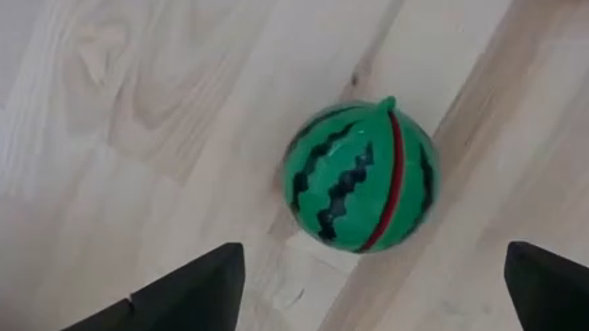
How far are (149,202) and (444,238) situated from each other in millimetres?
150

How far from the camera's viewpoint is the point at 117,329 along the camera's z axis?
0.214 feet

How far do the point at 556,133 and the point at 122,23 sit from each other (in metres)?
0.210

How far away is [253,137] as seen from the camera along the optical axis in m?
0.213

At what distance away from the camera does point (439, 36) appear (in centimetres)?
19.4

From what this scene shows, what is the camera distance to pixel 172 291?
0.257 ft

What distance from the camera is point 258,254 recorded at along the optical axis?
0.730ft

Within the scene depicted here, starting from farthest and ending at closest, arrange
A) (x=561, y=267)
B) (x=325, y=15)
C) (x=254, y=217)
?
(x=254, y=217) → (x=325, y=15) → (x=561, y=267)

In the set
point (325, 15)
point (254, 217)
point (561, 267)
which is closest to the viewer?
point (561, 267)

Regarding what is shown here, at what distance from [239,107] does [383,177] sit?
88mm

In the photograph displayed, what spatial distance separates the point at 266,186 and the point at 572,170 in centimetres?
15.0

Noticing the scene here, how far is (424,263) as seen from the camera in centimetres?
21.2

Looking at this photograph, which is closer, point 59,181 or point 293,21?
point 293,21

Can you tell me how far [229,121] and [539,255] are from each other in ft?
0.512

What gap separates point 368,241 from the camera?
162 millimetres

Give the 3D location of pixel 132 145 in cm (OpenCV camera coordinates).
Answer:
(-7.9, -0.9, 22.1)

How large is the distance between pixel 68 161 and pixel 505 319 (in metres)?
0.238

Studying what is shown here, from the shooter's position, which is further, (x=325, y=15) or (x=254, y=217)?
(x=254, y=217)

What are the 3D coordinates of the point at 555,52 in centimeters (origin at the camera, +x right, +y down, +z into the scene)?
(11.9, -5.2, 18.8)

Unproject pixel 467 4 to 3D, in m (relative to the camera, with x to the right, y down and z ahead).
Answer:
(0.078, -0.072, 0.190)

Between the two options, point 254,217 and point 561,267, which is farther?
point 254,217

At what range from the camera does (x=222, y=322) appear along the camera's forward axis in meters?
0.092

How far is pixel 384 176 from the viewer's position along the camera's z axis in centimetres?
15.3
